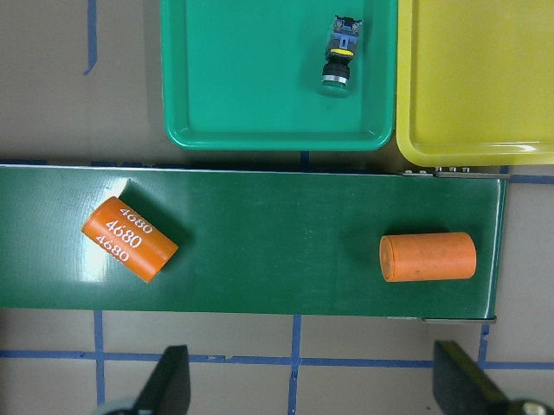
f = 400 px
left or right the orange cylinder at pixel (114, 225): left
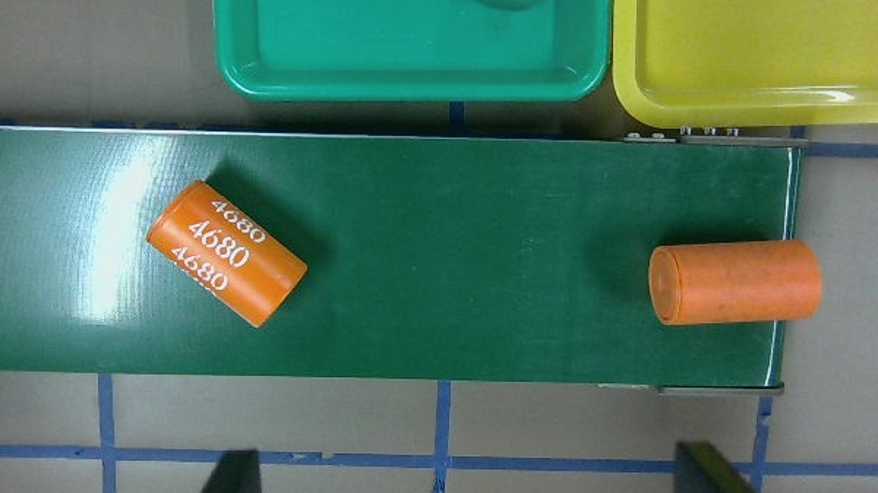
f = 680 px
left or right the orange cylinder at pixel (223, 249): left
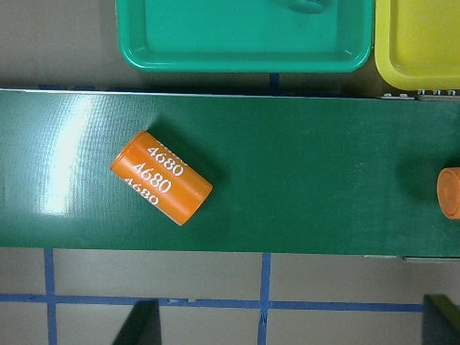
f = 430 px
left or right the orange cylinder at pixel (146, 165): left
